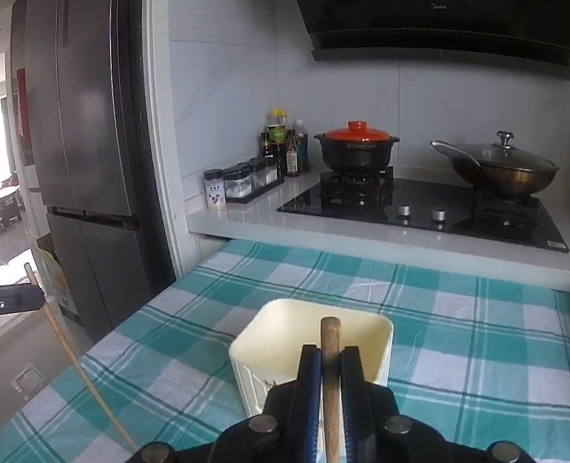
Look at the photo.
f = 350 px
farther of the spot at (406, 273) and the spot at (221, 96) - the spot at (221, 96)
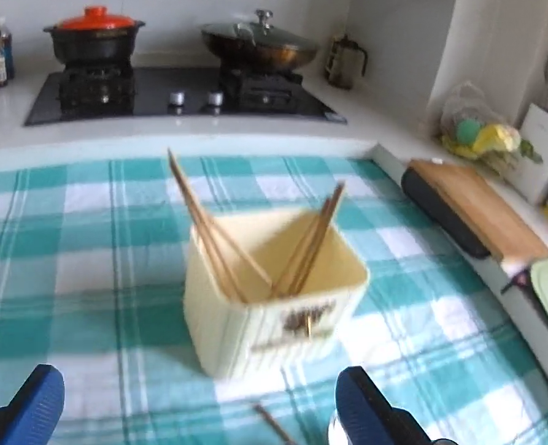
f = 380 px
farther of the spot at (512, 334) and the spot at (167, 53) - the spot at (167, 53)
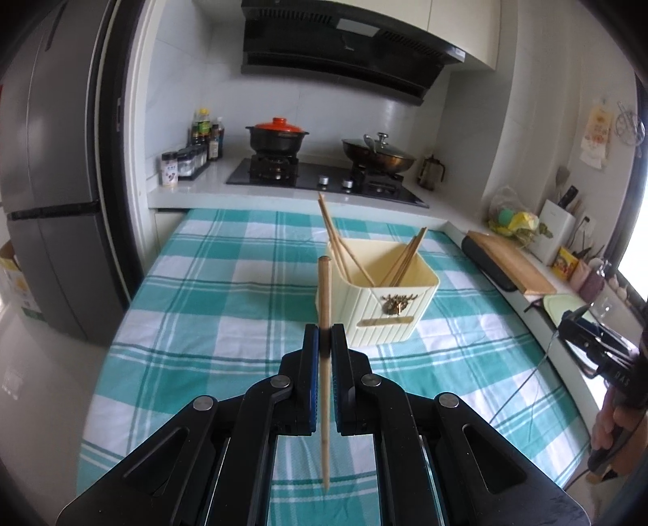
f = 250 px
farther of the spot at (151, 314) and the spot at (225, 80) - the spot at (225, 80)
